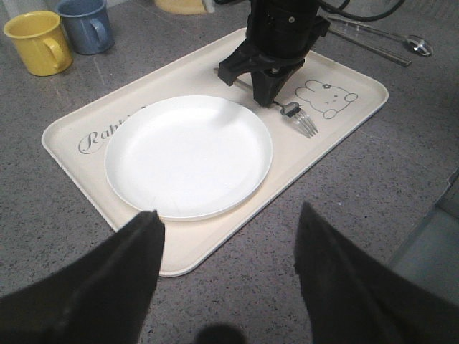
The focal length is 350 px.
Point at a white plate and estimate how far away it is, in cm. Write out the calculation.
Position in the image: (188, 157)
Endpoints: (105, 158), (271, 158)
Size in pixels = 271 - 105 = 166 px
Real size: about 18.0 cm
Depth = focal length * real size / size in pixels = 350 * 18.0 / 166 = 38.0 cm
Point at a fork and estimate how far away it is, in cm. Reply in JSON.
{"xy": [292, 110], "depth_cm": 43.5}
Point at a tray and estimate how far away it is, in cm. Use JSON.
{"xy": [340, 97], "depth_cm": 47.3}
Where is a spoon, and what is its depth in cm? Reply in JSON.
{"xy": [418, 44], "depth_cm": 55.0}
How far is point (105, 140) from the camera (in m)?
0.43
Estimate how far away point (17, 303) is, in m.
0.07
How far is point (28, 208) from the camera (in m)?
0.36
